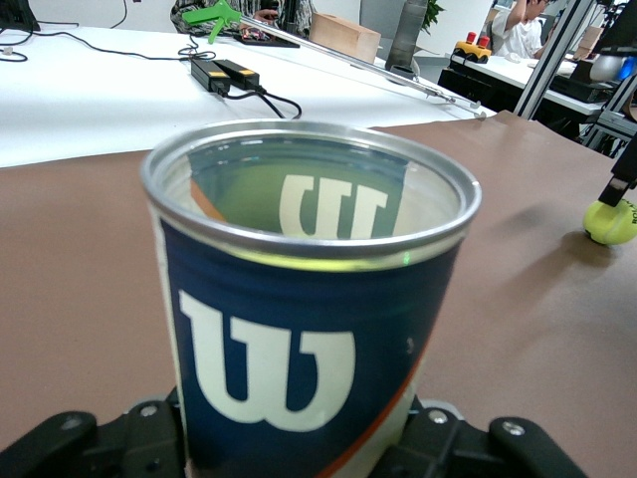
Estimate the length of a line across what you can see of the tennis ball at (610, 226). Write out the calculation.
True span ≈ 5.1 cm
Edges: (610, 206), (610, 244)
Apparent span = 244 - 206 = 38 px
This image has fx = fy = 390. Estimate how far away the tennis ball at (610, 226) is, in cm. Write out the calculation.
Distance = focal length × true span / apparent span = 390 × 5.1 / 38 = 52.3 cm
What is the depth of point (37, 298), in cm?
28.6
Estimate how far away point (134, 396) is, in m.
0.24
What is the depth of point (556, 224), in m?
0.55
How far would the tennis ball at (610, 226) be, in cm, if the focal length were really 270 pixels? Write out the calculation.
Distance = focal length × true span / apparent span = 270 × 5.1 / 38 = 36.2 cm
